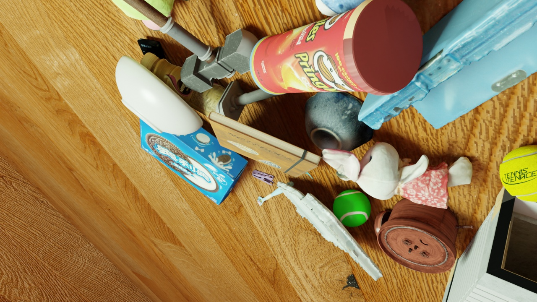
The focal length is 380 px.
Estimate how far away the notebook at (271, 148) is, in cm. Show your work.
Edges: (208, 121), (317, 167)
Real span ~ 19.5 cm
Span in the image = sqrt((317 - 208)**2 + (167 - 121)**2) = 118 px
Distance from the camera = focal length * real span / span in the image = 380 * 19.5 / 118 = 62.8 cm
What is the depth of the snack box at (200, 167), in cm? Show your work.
Edges: (140, 119), (232, 188)
Real span ~ 25.2 cm
Span in the image = sqrt((232 - 140)**2 + (188 - 119)**2) = 115 px
Distance from the camera = focal length * real span / span in the image = 380 * 25.2 / 115 = 83.3 cm
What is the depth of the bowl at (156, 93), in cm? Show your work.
Edges: (118, 61), (197, 130)
Real span ~ 18.4 cm
Span in the image = sqrt((197 - 118)**2 + (130 - 61)**2) = 105 px
Distance from the camera = focal length * real span / span in the image = 380 * 18.4 / 105 = 66.6 cm
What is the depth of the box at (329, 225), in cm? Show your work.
Edges: (284, 183), (381, 277)
Real span ~ 25.8 cm
Span in the image = sqrt((381 - 284)**2 + (277 - 183)**2) = 135 px
Distance from the camera = focal length * real span / span in the image = 380 * 25.8 / 135 = 72.6 cm
